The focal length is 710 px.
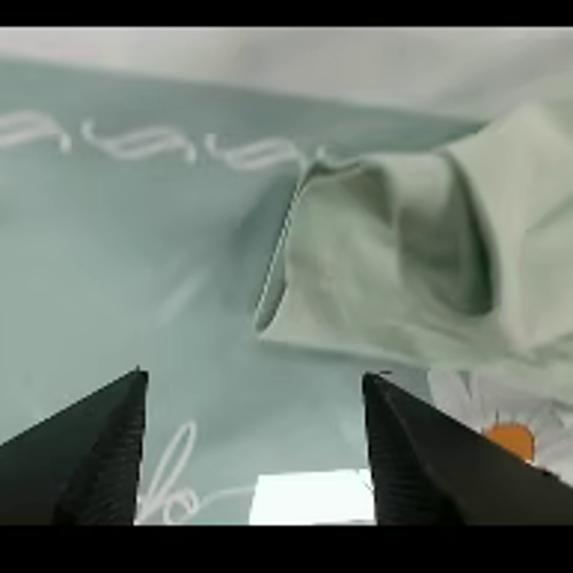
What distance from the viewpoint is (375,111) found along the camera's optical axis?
0.731 ft

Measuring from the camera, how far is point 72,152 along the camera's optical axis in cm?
18.8

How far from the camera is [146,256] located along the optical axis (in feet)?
0.668

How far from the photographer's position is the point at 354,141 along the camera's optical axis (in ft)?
0.729

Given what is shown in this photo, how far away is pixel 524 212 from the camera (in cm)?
25.9

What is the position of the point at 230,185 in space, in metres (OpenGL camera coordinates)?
(-0.017, 0.030, -0.209)

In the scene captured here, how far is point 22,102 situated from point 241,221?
0.226 feet

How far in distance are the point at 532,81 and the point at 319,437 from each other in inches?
5.59

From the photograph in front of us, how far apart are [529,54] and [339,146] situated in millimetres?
77

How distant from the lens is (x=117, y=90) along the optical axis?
18.9cm

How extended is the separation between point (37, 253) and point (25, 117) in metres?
0.036

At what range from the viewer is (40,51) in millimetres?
181

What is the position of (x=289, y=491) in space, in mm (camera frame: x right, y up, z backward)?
(1, -71, -247)

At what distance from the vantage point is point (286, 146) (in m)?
0.213

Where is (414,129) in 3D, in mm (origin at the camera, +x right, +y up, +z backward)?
(41, 51, -230)

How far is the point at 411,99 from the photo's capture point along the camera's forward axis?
0.227 meters

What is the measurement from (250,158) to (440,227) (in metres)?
0.074

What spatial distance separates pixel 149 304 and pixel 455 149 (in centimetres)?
11.3
